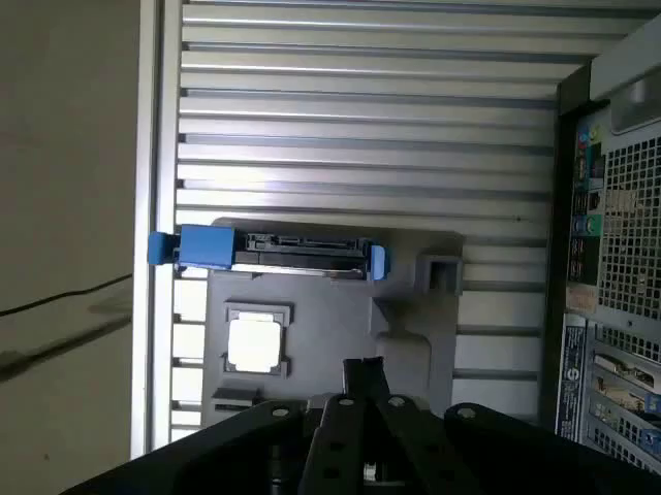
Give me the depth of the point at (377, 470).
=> Maybe 10 centimeters.
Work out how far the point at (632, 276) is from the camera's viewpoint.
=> 26 centimeters or so.
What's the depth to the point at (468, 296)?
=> The camera is 36 centimeters from the point at (468, 296).
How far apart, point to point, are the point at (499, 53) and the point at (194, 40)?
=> About 27 centimeters.
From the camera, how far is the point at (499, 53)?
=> Looks like 35 centimeters.
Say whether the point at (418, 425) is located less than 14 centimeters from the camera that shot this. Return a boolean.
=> true
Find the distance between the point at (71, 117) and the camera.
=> Depth: 118 centimeters.
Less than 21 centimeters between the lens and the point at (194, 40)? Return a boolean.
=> false
